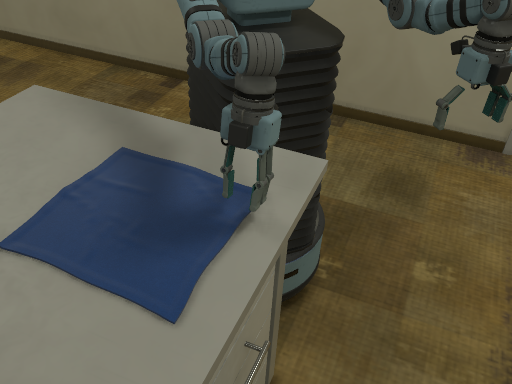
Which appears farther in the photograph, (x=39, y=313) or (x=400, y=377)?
(x=400, y=377)

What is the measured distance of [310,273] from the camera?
1637 mm

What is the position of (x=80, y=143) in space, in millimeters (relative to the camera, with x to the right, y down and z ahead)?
(-362, -100, 1015)

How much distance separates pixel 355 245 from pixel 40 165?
1.27 m

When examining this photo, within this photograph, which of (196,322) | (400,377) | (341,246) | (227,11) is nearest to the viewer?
(196,322)

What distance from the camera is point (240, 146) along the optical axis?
2.421 ft

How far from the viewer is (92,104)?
1150mm

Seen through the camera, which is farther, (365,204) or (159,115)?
(159,115)

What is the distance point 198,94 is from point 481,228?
1.31 m

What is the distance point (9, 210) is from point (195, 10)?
0.49 meters

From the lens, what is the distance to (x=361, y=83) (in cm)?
257.7

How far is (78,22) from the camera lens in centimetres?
309.2

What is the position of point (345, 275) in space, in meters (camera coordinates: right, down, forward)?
(0.322, 0.300, 1.769)

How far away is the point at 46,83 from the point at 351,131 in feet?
5.88

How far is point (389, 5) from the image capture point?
1.03 m

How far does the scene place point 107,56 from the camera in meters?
3.13

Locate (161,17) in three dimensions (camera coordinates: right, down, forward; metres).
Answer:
(-0.545, -1.006, 2.834)

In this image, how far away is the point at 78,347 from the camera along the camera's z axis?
63.2cm

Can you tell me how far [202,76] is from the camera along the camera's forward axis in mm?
1314

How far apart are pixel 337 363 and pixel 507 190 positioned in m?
1.27

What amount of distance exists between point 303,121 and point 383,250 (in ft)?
2.79

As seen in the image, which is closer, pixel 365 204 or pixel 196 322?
pixel 196 322

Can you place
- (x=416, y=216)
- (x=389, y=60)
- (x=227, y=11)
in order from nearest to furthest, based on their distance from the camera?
1. (x=227, y=11)
2. (x=416, y=216)
3. (x=389, y=60)
